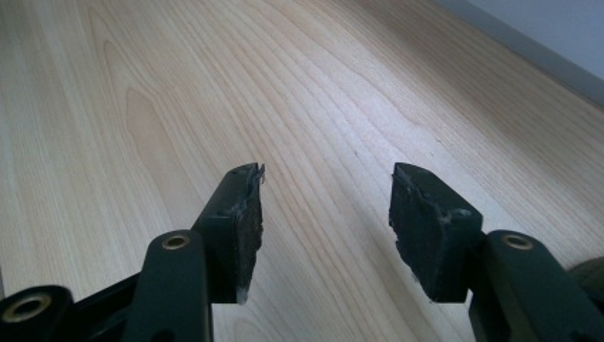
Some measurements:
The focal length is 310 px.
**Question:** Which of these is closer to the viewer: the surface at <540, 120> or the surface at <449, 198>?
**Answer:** surface at <449, 198>

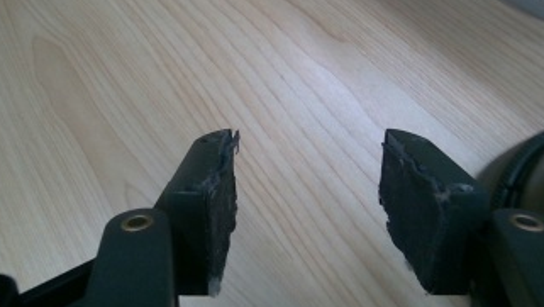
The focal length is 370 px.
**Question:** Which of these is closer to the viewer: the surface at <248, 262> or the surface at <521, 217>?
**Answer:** surface at <521, 217>

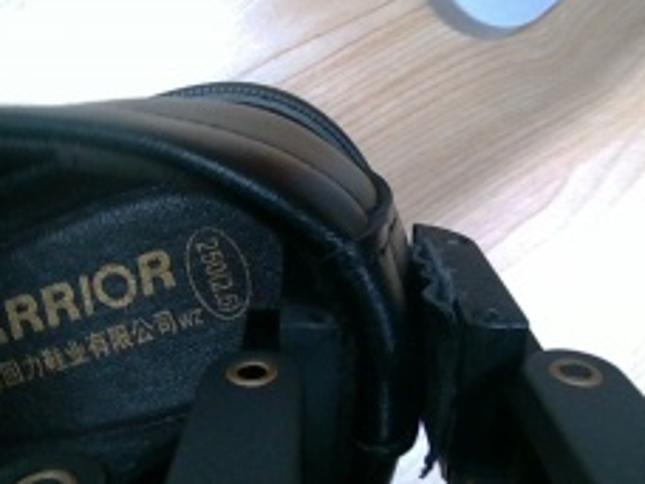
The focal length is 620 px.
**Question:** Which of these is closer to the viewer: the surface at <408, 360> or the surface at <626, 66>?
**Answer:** surface at <408, 360>

